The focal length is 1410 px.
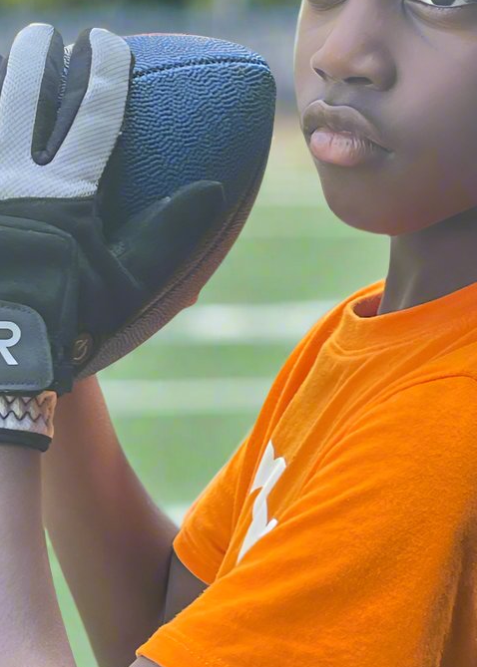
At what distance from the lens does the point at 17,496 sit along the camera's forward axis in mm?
886

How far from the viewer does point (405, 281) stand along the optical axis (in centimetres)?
103

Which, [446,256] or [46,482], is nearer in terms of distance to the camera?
[446,256]

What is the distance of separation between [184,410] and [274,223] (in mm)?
5141

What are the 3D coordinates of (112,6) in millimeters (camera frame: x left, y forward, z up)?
(2905, 32487, 7531)

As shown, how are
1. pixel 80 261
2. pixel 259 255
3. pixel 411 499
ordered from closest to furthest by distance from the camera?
pixel 411 499, pixel 80 261, pixel 259 255

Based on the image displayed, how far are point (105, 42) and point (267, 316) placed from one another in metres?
6.09

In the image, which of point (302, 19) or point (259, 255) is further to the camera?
point (259, 255)

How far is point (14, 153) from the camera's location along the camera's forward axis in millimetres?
913

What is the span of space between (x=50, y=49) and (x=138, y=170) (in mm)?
106

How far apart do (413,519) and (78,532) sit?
0.50 m

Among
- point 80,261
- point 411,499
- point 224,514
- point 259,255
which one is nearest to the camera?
point 411,499

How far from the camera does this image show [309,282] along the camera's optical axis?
26.1 feet

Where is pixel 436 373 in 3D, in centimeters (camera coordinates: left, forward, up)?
(-12, 84, -2)

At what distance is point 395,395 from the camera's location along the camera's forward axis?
85cm

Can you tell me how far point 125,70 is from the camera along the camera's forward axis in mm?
984

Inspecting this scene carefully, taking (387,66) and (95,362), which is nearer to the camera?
(387,66)

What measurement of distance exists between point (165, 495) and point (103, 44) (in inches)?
132

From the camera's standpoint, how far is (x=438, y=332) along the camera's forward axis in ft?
3.03

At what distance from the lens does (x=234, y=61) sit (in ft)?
3.65

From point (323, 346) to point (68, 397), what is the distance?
239 millimetres

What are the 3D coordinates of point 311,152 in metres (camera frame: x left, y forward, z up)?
(-0.05, 0.93, 0.12)

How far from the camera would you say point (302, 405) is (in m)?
1.03
